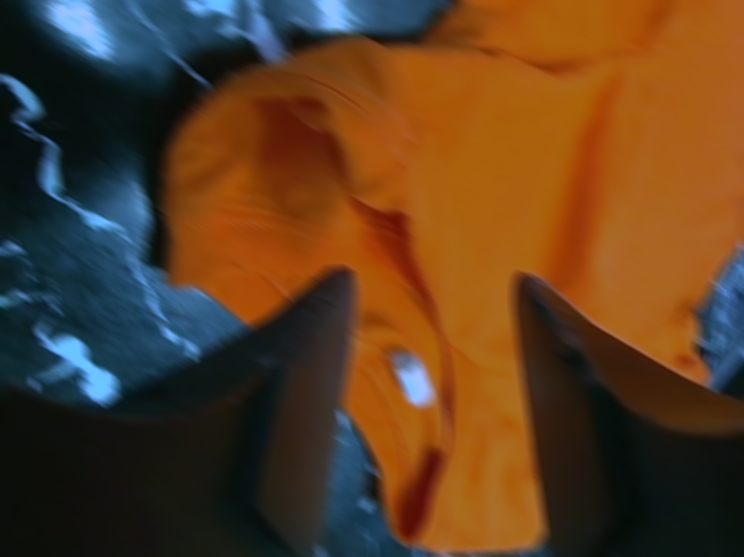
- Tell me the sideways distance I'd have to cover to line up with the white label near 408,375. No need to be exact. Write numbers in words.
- one centimetre left
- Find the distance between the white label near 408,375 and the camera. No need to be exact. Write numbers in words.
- twenty-four centimetres
